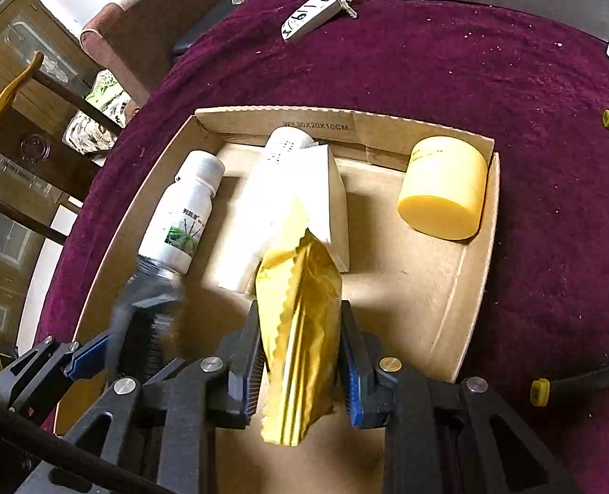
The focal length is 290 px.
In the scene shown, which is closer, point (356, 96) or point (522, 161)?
point (522, 161)

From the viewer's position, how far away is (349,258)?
0.479 ft

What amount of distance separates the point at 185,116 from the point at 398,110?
0.205 metres

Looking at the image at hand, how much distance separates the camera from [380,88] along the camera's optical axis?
0.605 ft

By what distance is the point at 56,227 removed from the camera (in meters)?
1.860

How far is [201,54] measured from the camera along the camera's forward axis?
0.955 ft

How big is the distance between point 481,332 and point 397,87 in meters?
0.170

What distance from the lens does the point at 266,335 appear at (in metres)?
0.085

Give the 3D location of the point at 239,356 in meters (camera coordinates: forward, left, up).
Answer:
(0.081, 0.019, -0.033)

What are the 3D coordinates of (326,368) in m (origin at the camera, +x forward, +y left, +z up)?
(0.085, -0.007, -0.038)

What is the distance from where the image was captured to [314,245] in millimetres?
92

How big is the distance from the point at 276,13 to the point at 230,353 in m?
0.392

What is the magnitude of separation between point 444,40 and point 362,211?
0.186 metres

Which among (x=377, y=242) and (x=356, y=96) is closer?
(x=377, y=242)

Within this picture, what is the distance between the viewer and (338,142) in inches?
6.18

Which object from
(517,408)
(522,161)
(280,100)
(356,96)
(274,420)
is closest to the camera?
(274,420)

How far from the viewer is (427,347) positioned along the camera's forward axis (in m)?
0.118

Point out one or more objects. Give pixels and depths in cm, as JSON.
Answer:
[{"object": "gold pouch", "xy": [297, 333], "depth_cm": 8.2}, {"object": "box", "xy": [474, 305], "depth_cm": 8.8}, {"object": "counter", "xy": [525, 126], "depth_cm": 13.5}]
